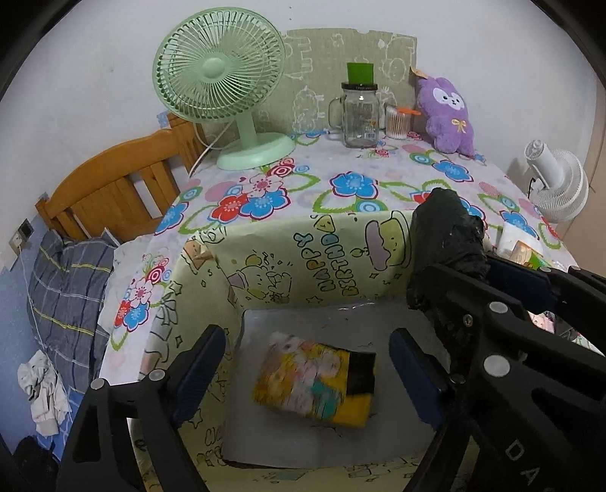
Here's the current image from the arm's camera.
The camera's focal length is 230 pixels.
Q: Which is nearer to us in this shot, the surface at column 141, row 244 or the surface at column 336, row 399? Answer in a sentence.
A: Between the surface at column 141, row 244 and the surface at column 336, row 399, the one that comes first in depth is the surface at column 336, row 399.
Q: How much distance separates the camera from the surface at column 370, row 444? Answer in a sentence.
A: The photo places the surface at column 370, row 444 at a depth of 122 mm.
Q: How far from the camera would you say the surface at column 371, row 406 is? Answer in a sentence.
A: The camera is separated from the surface at column 371, row 406 by 140 mm.
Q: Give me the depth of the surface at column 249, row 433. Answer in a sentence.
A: The estimated depth of the surface at column 249, row 433 from the camera is 134 mm.
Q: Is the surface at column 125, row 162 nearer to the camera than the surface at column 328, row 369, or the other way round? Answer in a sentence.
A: From the camera's viewpoint, the closer of the surface at column 328, row 369 and the surface at column 125, row 162 is the surface at column 328, row 369.
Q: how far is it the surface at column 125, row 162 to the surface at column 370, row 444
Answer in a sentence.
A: The distance from the surface at column 125, row 162 to the surface at column 370, row 444 is 809 mm.
